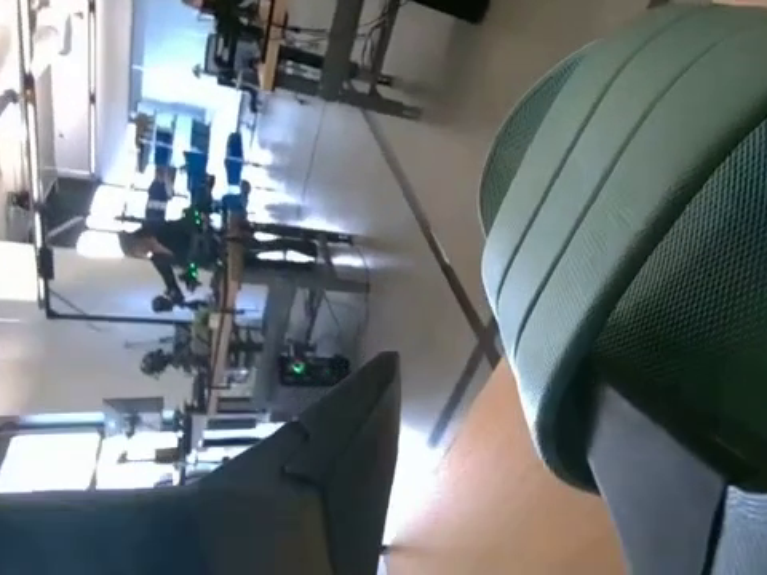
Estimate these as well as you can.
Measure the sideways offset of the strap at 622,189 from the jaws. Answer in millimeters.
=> Right by 19 millimeters
